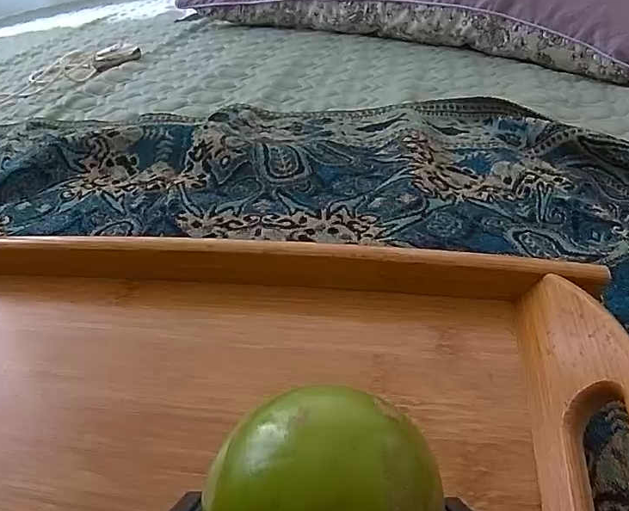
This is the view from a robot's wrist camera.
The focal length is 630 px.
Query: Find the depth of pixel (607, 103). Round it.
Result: 57 centimeters
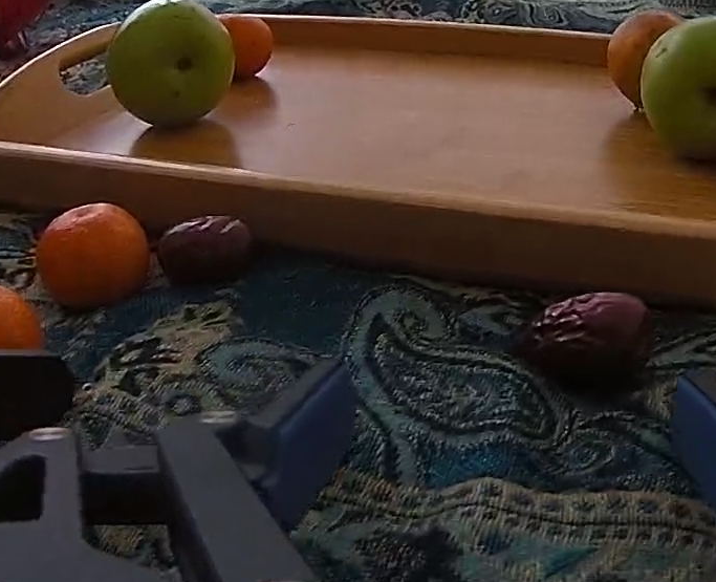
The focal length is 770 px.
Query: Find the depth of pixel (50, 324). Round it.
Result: 21 centimeters
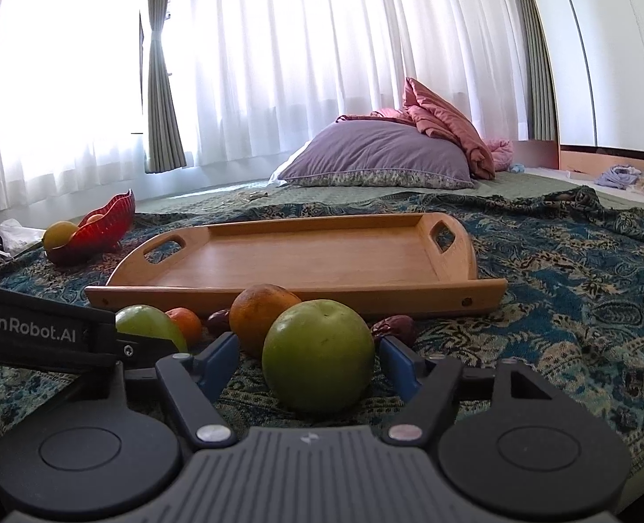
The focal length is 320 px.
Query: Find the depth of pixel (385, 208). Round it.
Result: 58 centimeters
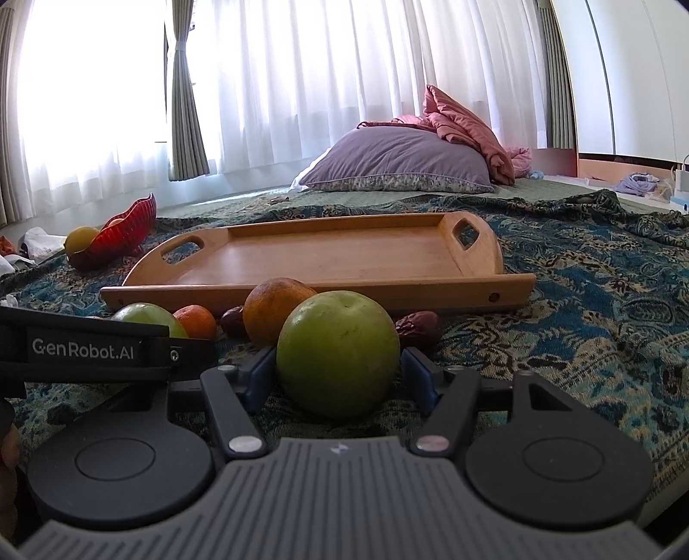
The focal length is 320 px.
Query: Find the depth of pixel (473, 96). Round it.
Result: 145 centimeters
